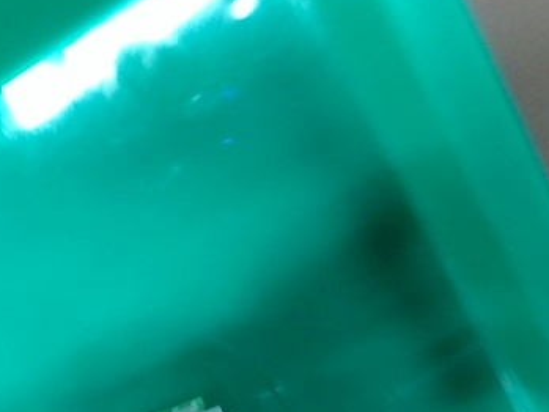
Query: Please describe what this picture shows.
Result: The picture is a blurry close-up of a glossy green surface with a raised edge along the right side, a bright reflection at the upper left and a dark shadow across the lower part.
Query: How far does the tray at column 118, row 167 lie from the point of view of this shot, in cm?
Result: 15.9 cm.
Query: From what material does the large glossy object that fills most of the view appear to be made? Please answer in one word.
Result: Plastic
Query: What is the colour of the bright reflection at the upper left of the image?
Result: The reflection is white.
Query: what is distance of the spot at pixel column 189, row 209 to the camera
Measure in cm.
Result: 16.3 cm.
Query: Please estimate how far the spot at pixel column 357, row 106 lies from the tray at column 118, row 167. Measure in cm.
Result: 6.4 cm.
